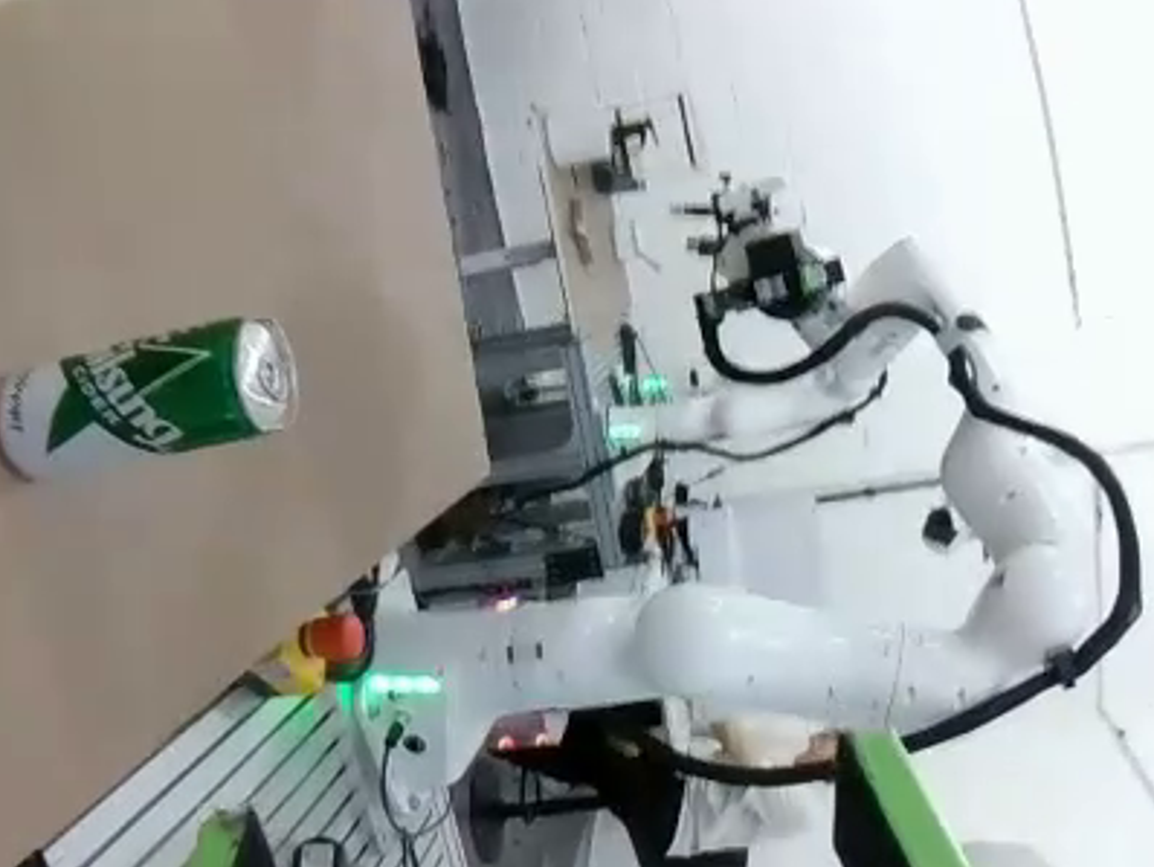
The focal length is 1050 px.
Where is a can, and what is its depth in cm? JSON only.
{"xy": [216, 384], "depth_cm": 40.2}
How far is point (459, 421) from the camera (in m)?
1.08
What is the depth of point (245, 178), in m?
0.68
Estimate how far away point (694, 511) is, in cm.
308.9
